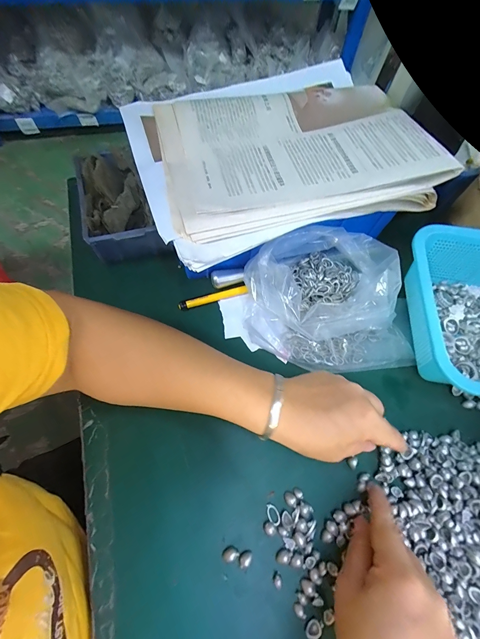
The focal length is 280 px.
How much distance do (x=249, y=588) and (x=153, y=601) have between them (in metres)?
0.078

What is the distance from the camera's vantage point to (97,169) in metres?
0.329

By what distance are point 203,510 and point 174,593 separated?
60mm

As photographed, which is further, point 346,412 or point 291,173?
point 291,173

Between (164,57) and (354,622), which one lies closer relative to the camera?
(354,622)

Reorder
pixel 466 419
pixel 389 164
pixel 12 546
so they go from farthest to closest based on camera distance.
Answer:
pixel 466 419
pixel 389 164
pixel 12 546

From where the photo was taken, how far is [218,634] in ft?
0.735

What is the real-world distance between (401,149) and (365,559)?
36.7cm

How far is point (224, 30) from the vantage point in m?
1.193

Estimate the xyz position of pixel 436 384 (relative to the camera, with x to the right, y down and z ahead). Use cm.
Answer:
(22.4, 7.4, 32.1)

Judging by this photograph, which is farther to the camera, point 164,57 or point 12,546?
point 164,57

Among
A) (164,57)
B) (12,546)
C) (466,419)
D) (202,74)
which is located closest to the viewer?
(12,546)

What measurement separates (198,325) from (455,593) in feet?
1.094

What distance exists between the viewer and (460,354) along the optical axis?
0.329 meters

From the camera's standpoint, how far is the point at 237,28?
1.200 meters

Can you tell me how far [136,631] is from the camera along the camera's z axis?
0.718 feet

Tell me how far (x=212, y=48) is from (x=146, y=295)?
144.9cm

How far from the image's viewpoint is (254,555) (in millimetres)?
243

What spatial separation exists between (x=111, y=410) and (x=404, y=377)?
32.3cm

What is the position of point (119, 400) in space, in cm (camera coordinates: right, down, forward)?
(-10.9, 7.3, 25.3)

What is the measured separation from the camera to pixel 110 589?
0.748ft

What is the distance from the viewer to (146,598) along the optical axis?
228 millimetres

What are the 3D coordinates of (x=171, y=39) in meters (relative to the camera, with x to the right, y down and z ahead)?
(-0.275, -1.127, 1.132)
